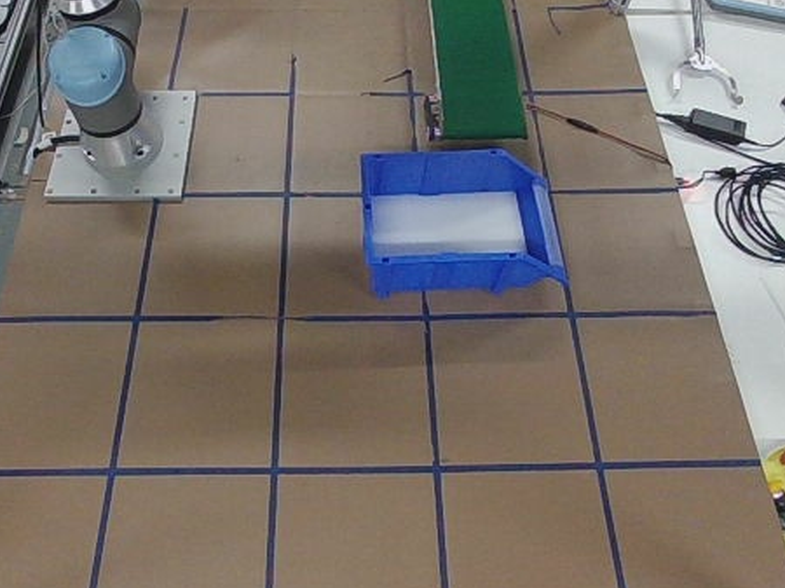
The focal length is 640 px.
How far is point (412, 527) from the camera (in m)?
0.907
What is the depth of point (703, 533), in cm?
89.6
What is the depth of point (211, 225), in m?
1.150
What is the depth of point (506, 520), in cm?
90.9
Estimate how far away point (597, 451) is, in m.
0.954
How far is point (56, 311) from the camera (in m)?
1.069
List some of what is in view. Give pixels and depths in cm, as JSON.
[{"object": "red black wire pair", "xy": [578, 124], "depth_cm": 125.4}, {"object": "reacher grabber tool", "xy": [698, 60], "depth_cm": 142.0}, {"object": "green conveyor belt", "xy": [477, 68], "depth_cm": 123.6}, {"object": "coiled black cable", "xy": [780, 213], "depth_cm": 123.7}, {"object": "black power adapter", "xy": [728, 128], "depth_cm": 131.2}]
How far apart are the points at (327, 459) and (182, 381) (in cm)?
25.9
